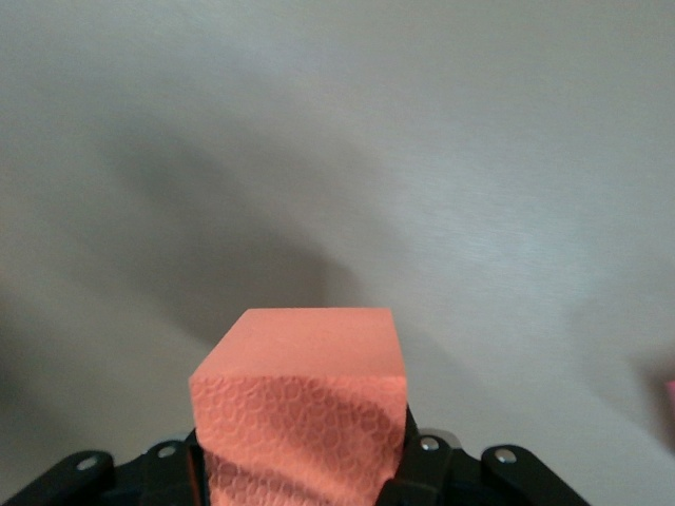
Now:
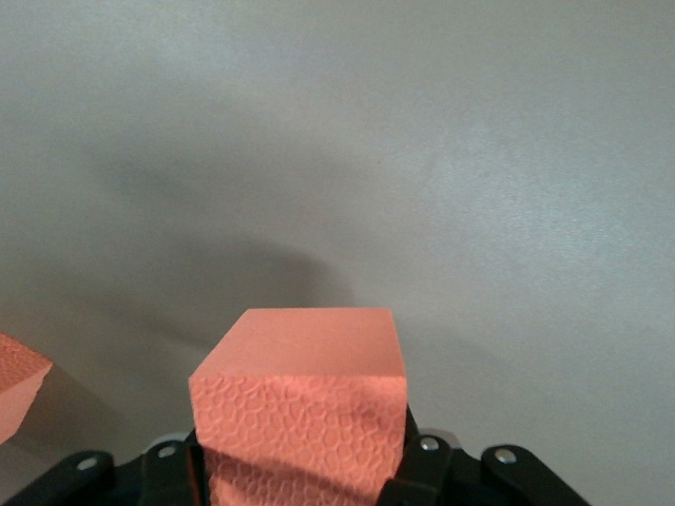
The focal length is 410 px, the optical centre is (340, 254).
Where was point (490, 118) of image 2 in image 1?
[364, 105]
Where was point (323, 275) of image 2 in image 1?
[175, 234]
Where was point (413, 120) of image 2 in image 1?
[287, 93]
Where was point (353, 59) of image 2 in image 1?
[236, 18]
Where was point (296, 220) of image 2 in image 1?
[156, 173]
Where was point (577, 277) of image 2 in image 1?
[428, 284]
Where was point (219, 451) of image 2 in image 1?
moved
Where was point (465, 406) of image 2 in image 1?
hidden
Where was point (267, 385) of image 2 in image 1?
moved
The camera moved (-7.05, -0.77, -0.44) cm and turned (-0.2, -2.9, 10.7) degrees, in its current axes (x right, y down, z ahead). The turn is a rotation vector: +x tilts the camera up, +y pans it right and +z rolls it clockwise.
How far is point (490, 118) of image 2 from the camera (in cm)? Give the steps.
Same point in image 1: (364, 105)
Lens distortion: small
Without the rotation = (364, 105) rotated by (0.2, 2.9, -10.7) degrees = (356, 99)
Disparity in x = 356 - 490 = -134 px
Pixels from centre = 356 - 340 = 16 px
Depth = (focal length * move right - pixels from centre * move ahead) / disparity = (410 * (-7.05) - 16 * (-0.44)) / (-134) = (-2890.5 - (-7.04)) / (-134) = -2883.46 / (-134) = 21.5 cm
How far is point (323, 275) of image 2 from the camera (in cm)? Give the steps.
Same point in image 1: (175, 234)
Lens distortion: small
Without the rotation = (175, 234) rotated by (0.2, 2.9, -10.7) degrees = (198, 261)
Disparity in x = 198 - 323 = -125 px
Pixels from centre = 198 - 340 = -142 px
Depth = (focal length * move right - pixels from centre * move ahead) / disparity = (410 * (-7.05) - (-142) * (-0.44)) / (-125) = (-2890.5 - 62.48) / (-125) = -2952.98 / (-125) = 23.6 cm
